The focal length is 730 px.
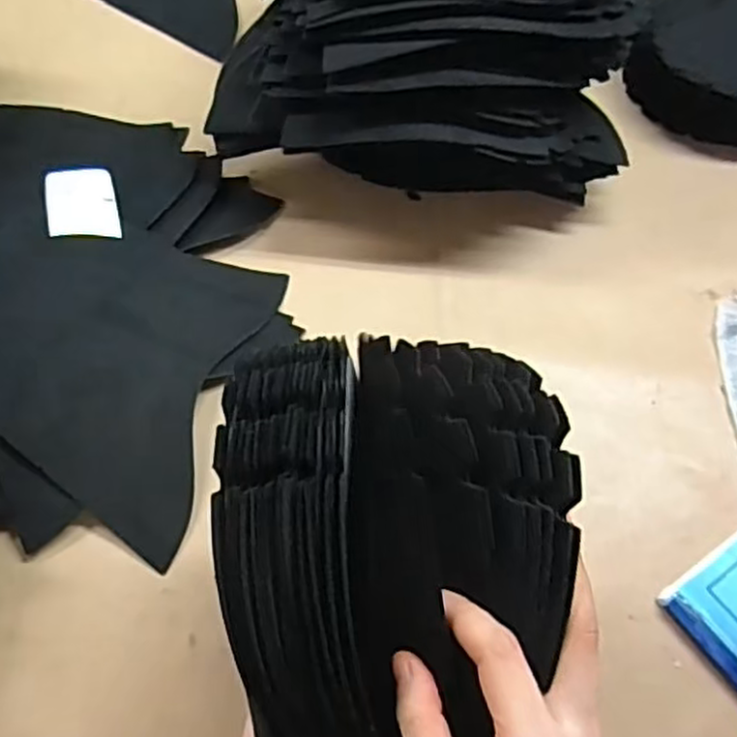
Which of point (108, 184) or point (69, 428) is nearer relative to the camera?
point (69, 428)

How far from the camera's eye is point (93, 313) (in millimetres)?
524

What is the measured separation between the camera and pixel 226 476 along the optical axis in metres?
0.30

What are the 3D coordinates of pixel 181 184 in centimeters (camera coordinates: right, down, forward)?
(-15.9, -15.6, 61.3)

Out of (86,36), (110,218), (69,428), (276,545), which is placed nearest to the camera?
(276,545)

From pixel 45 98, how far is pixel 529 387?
0.59m

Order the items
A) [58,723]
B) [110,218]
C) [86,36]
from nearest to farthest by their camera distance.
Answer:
1. [58,723]
2. [110,218]
3. [86,36]

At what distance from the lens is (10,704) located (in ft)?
1.44

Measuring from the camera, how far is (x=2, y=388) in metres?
0.49

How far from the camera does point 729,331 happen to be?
0.63 metres

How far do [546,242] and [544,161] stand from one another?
0.10 m

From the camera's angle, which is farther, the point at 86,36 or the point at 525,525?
the point at 86,36

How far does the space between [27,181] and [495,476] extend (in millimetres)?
461

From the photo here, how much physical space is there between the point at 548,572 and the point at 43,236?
1.481ft

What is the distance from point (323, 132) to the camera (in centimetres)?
56.2

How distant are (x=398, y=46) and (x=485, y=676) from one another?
43.0cm

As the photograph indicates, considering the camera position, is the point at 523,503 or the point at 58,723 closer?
the point at 523,503

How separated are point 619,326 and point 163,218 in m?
0.38

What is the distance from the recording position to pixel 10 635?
45.8 cm

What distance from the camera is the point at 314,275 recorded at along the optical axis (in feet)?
2.03

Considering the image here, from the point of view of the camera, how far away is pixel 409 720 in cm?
29.0

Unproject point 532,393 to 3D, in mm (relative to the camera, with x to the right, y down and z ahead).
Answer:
(69, 11, 322)

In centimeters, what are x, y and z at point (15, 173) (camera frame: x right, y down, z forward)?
(-28.5, -15.7, 57.2)
